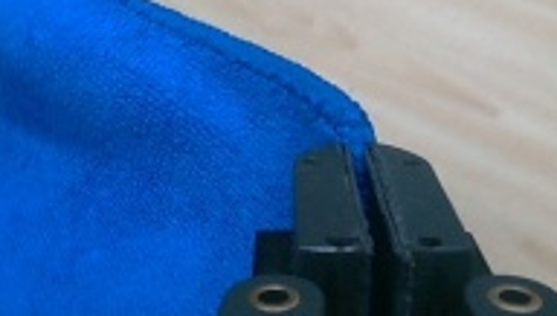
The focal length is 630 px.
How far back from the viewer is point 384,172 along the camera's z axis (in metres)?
0.098

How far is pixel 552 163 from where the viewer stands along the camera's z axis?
24.6 cm

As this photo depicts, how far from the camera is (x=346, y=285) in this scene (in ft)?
0.254

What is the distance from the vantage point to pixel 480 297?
0.224 ft

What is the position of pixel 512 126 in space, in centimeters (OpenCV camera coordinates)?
(9.7, -1.3, 25.9)

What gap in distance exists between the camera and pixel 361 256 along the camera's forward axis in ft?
0.252

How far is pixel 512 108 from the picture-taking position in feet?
0.869

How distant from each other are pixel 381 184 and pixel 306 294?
0.031 m

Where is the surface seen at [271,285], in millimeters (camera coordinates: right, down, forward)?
(-1, 14, 72)

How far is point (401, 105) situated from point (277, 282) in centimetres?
20.5

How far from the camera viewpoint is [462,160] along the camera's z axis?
24.7 centimetres

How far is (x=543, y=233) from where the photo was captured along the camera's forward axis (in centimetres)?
22.5

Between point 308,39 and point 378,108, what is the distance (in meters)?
0.052

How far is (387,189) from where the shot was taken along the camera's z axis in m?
0.093

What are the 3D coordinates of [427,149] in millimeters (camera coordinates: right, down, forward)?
(60, -3, 251)
